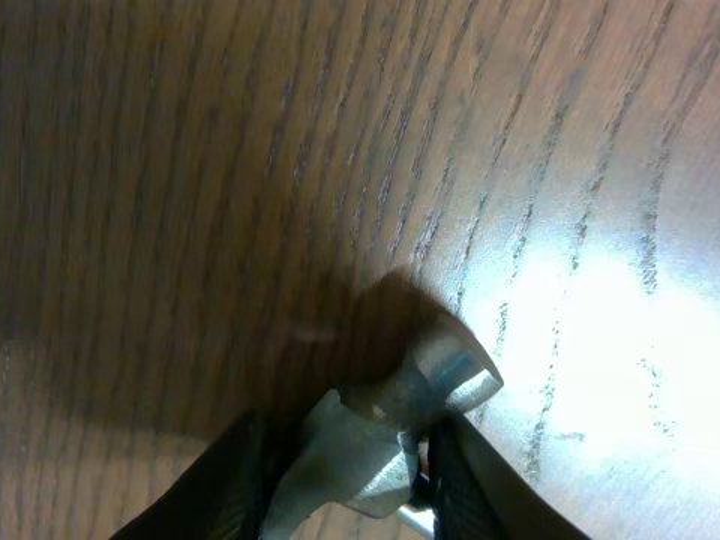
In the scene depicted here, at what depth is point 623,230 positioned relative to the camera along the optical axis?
87mm

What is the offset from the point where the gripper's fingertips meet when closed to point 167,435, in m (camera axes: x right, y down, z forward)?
(-0.035, -0.001, 0.001)

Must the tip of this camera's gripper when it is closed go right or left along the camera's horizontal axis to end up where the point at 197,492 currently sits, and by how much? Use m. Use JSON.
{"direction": "left", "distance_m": 0.017}

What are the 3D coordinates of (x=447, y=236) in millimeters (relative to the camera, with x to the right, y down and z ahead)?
(15, -6, 85)

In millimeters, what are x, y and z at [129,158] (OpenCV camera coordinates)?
(-38, -18, 78)

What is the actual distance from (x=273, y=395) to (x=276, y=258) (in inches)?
1.10

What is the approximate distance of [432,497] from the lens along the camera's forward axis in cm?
9.0

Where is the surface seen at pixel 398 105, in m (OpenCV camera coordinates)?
(0.006, -0.026, 0.077)

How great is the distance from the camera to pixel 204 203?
0.265 feet

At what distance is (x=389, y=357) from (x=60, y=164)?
0.216 ft

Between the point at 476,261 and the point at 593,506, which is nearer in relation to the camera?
the point at 476,261

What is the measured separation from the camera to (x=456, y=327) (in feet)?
0.29

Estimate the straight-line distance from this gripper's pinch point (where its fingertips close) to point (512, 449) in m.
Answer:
0.04

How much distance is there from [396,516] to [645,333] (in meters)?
0.06

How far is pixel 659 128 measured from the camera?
8.1 cm

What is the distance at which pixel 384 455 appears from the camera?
0.277 ft

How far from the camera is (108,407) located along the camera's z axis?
0.305 ft

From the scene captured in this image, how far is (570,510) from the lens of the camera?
4.26 inches

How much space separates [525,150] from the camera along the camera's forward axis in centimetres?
8.1

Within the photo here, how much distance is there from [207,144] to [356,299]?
0.120 ft

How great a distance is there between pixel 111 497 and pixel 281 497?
4.1 cm

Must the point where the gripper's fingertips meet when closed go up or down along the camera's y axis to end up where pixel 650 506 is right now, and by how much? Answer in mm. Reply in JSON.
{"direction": "down", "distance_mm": 18}

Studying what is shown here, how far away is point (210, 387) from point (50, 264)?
0.118ft

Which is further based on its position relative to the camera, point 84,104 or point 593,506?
point 593,506

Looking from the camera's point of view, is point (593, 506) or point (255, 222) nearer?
point (255, 222)
